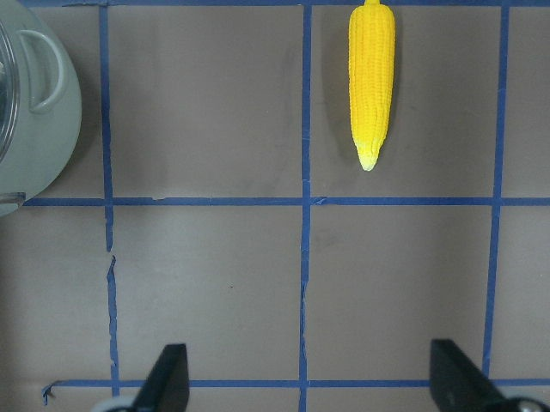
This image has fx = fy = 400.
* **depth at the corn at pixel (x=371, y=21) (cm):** 43.0
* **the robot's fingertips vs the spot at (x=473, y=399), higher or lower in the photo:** higher
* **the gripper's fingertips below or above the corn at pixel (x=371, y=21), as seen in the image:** below
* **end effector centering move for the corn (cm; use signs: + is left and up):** (-8.8, +23.0)
